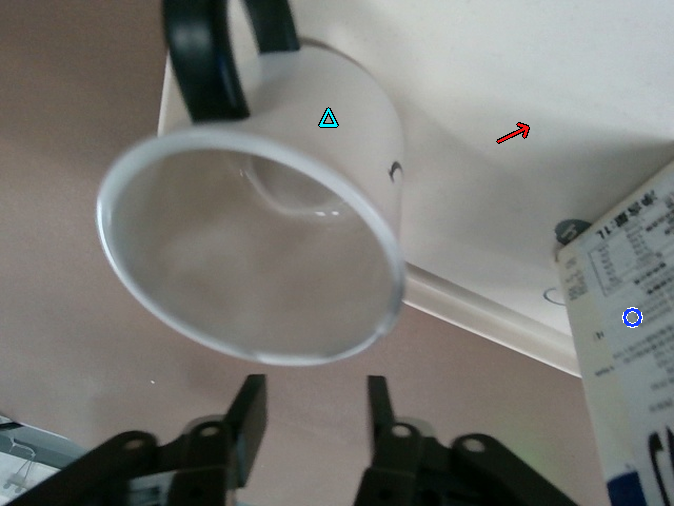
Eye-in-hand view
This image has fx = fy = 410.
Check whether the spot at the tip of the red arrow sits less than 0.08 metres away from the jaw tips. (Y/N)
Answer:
N.
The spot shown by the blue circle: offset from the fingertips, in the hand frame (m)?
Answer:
right: 0.122, up: 0.040 and back: 0.005
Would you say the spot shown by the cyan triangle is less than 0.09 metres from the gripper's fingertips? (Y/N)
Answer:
N.
